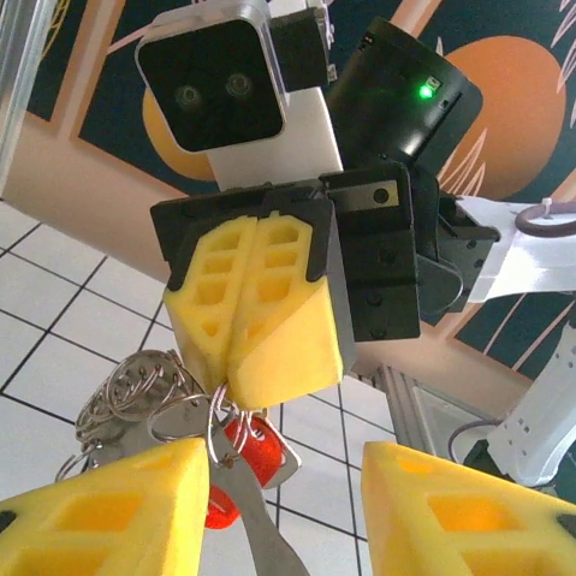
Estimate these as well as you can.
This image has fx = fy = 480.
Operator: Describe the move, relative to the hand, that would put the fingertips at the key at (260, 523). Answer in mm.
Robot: left: 6 mm; down: 34 mm; forward: 13 mm
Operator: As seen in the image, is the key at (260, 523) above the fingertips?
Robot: no
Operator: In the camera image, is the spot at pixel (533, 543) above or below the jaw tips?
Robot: below
